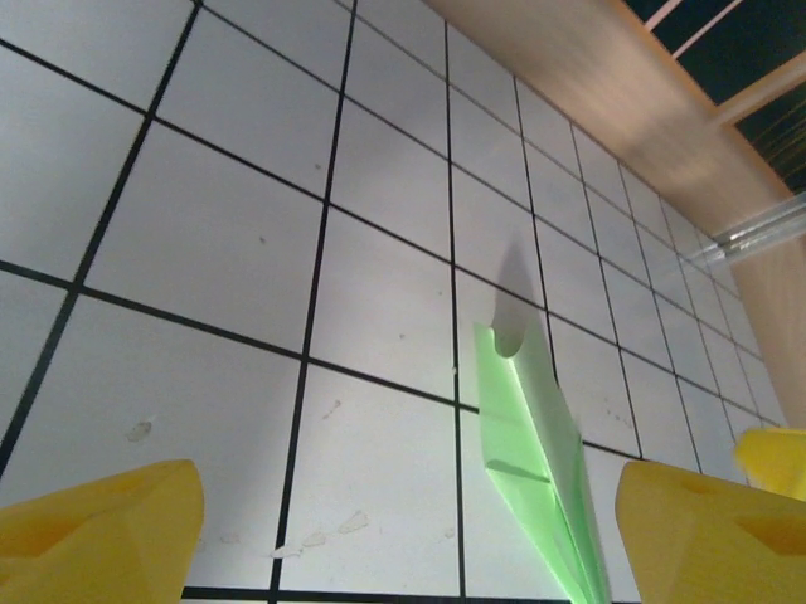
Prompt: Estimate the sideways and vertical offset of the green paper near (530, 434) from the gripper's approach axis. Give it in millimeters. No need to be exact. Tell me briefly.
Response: The gripper should go 82 millimeters right and 146 millimeters down.

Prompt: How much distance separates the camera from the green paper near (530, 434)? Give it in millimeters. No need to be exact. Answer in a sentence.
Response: Seen from the camera, the green paper lies at a depth of 322 millimeters.

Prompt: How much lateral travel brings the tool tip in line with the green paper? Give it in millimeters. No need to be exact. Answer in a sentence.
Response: The side offset from the fingertips to the green paper works out to 82 millimeters right.

